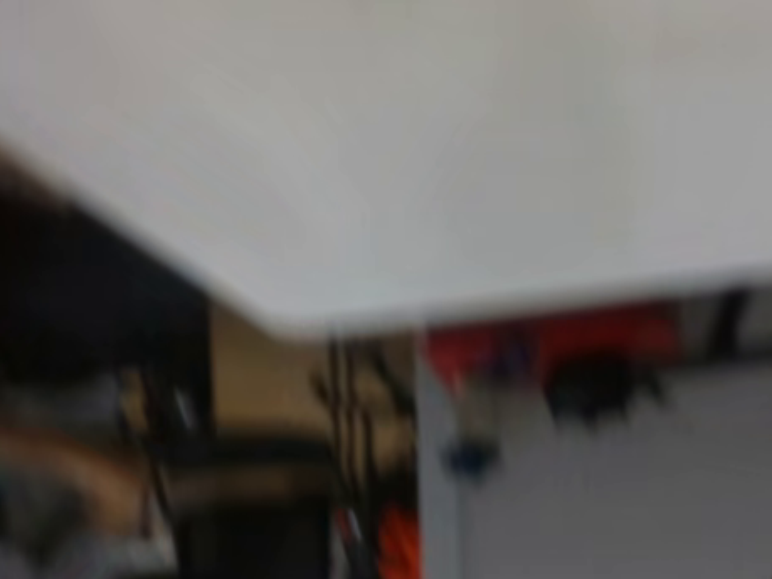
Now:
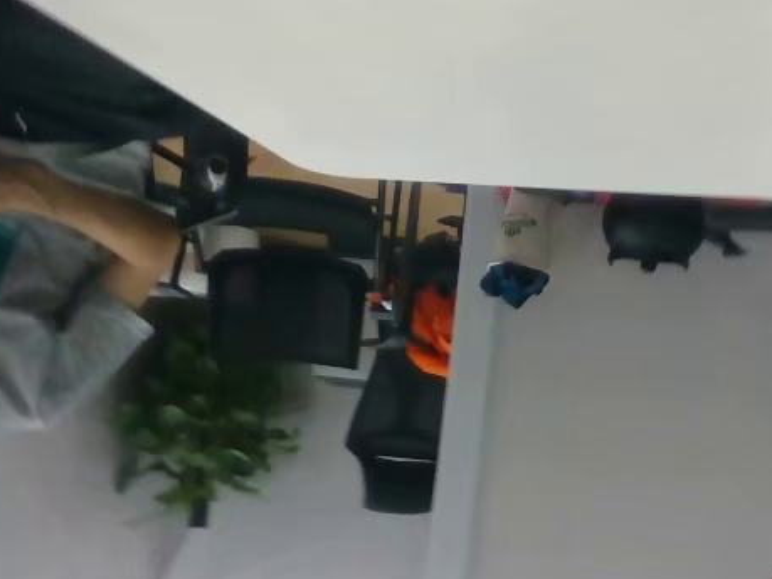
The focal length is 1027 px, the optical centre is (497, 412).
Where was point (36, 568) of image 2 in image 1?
out of view
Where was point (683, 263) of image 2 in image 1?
[620, 409]
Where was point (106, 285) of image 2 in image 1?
[81, 517]
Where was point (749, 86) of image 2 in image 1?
[618, 163]
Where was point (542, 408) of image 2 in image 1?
[513, 573]
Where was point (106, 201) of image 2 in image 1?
[78, 435]
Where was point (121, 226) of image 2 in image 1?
[94, 457]
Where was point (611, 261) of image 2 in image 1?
[556, 425]
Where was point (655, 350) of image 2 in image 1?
[610, 501]
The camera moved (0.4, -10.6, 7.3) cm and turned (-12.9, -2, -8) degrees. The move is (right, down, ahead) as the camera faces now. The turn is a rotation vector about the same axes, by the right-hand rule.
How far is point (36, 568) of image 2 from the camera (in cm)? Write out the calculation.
In image 1: out of view, so can't triangulate
Depth ≈ 456.0 cm
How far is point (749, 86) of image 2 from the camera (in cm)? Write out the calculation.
In image 1: (618, 163)
Lens distortion: small
With the camera's turn undone = (618, 163) rotated by (12.9, 2, 8) degrees = (720, -78)
Disparity in y = -78 - 86 = -164 px
Pixels from centre = -78 - 412 = -490 px
Depth = (focal length × move down - pixels from centre × move ahead) / disparity = (1027 × (-10.6) - (-490) × 7.3) / (-164) = (-10886.2 - (-3577)) / (-164) = -7309.2 / (-164) = 44.6 cm
